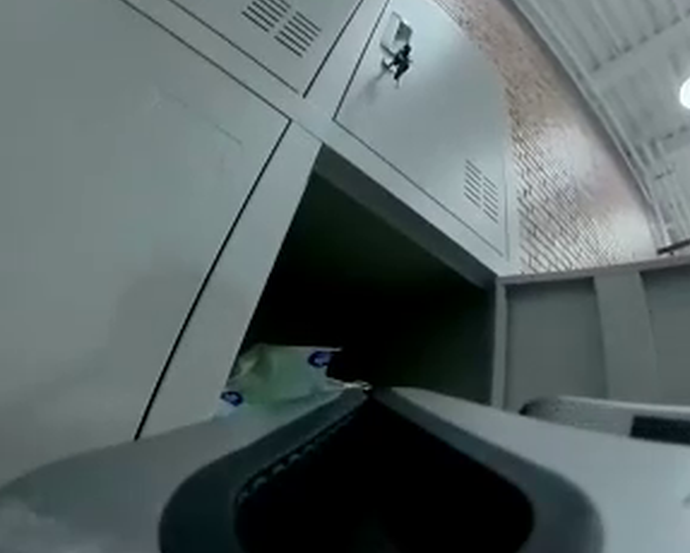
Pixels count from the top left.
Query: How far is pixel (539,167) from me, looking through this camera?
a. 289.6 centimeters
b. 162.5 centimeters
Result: b
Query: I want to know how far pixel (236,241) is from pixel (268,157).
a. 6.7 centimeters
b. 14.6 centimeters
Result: a
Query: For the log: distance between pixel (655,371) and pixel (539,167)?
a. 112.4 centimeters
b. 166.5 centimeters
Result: b
